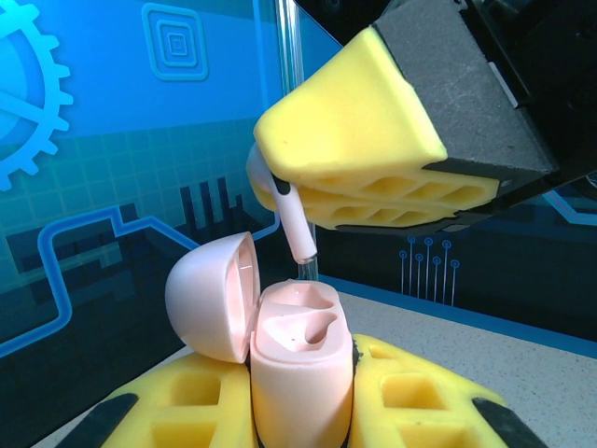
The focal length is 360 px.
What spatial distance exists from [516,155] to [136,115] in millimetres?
597

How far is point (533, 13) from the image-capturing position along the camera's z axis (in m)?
0.104

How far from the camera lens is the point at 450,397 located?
0.060m

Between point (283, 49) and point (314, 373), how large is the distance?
0.833 m

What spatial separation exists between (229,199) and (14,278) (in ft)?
1.244

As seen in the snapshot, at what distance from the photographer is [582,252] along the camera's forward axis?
591 mm

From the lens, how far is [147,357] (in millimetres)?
633

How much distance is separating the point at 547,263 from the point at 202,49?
71.7 centimetres

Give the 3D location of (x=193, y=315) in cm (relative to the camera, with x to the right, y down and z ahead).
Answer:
(-1.9, 1.7, 6.6)

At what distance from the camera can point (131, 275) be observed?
1.950ft

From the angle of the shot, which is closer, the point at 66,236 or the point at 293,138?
the point at 293,138

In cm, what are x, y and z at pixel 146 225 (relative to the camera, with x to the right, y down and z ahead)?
(-25.4, 0.3, 60.6)

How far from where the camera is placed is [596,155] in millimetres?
93

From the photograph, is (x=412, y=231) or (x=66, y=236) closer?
(x=412, y=231)

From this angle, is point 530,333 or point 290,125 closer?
point 290,125

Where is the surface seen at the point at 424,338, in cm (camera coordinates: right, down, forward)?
(22.8, 20.7, 65.1)

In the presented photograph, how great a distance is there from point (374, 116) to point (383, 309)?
0.728m

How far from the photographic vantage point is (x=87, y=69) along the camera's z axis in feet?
1.667

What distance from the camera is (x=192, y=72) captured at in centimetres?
64.1

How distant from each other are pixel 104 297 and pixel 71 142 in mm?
236

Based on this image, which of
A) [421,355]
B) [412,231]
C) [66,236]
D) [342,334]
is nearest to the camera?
[342,334]

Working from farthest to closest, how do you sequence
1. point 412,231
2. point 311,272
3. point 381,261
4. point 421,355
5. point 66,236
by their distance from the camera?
point 311,272, point 381,261, point 421,355, point 66,236, point 412,231

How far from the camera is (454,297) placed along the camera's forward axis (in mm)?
750
